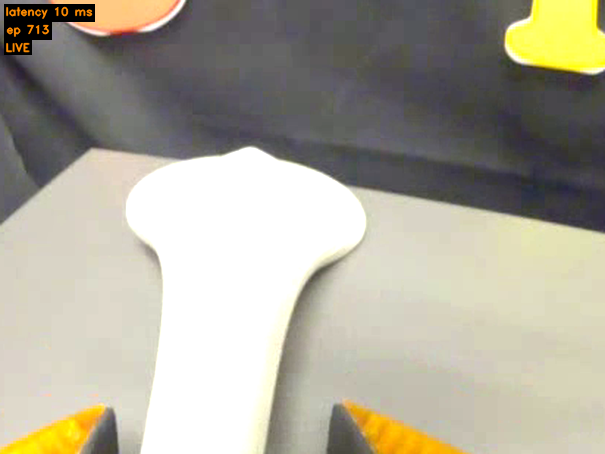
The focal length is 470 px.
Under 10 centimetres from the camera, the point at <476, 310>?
no
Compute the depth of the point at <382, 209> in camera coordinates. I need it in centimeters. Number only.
26.6
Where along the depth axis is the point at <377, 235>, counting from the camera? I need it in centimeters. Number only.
24.6
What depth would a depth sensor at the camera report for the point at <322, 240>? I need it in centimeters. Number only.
21.2
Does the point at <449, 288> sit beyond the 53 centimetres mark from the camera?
no
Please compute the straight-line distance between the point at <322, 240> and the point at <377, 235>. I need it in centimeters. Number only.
4.6
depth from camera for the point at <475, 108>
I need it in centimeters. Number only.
48.0
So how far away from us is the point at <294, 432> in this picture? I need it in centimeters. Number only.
15.8
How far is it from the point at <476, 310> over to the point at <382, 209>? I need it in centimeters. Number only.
8.9
